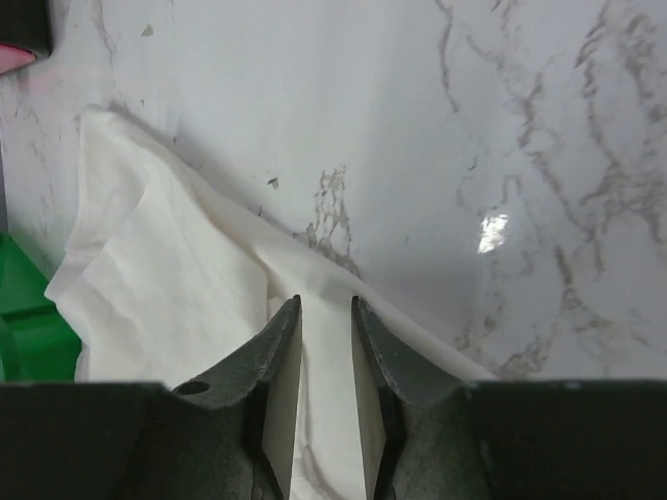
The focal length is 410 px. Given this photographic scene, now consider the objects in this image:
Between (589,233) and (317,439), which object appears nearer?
(589,233)

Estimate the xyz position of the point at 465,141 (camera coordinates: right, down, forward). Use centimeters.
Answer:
(4.1, -3.3, 12.3)

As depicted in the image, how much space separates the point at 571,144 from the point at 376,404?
0.08 meters

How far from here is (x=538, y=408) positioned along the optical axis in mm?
33

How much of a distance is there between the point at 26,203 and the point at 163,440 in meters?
0.46

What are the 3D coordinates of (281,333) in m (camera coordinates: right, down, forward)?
(-0.013, 0.022, 0.108)

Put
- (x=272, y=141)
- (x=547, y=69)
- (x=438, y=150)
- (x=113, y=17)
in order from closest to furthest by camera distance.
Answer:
(x=547, y=69), (x=438, y=150), (x=272, y=141), (x=113, y=17)

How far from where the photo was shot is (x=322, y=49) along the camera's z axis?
0.15 meters

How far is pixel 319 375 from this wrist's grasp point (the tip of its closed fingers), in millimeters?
52

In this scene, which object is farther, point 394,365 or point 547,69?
point 547,69

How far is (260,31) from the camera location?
16.8cm

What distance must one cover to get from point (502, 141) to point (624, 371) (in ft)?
0.23

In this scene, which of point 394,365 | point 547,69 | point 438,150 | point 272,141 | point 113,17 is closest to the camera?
point 394,365

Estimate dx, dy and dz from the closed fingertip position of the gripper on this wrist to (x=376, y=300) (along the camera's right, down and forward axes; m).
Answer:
(0.019, -0.002, 0.002)

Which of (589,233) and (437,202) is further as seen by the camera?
(437,202)

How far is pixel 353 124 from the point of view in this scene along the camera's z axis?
0.15 metres

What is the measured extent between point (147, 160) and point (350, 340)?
0.545 feet

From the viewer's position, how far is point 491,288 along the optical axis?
124 millimetres

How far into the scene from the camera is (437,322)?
13.7 centimetres

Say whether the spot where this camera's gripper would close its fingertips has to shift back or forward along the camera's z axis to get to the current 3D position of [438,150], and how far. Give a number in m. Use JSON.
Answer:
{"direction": "back", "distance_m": 0.020}

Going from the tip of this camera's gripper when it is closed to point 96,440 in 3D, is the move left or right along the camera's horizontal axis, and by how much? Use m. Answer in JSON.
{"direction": "left", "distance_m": 0.016}

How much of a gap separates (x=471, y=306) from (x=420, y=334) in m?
0.02

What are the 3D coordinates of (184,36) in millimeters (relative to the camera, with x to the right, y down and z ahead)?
(-73, -106, 200)

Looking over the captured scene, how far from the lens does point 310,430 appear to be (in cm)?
18.4

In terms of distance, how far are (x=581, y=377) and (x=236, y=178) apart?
15.5 cm

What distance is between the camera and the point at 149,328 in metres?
0.28

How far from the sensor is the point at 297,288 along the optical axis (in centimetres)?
19.0
